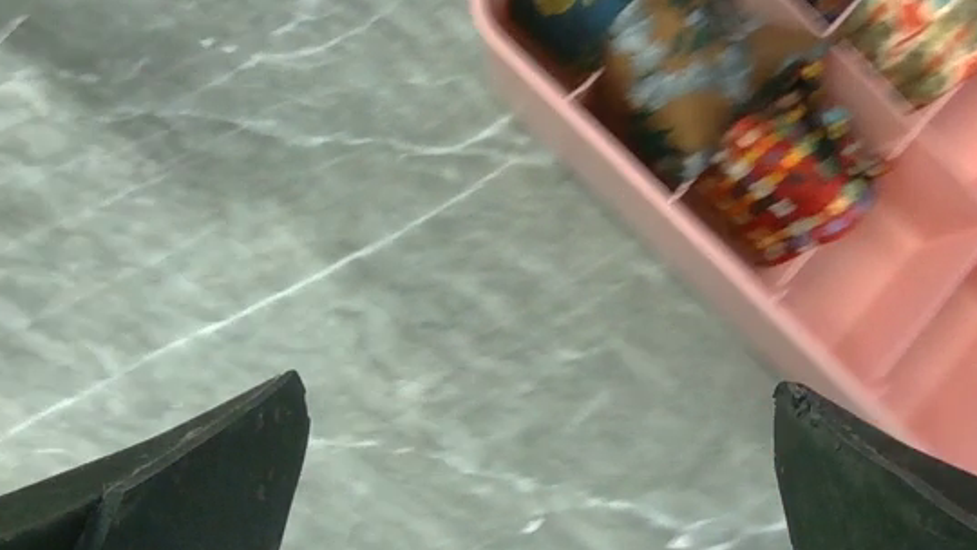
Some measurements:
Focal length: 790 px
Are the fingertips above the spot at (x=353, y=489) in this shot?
yes
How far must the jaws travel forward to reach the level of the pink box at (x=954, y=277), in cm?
approximately 15.6 cm
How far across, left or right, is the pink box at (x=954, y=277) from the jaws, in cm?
right 18.2 cm
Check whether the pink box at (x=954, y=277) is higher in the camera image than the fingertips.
yes
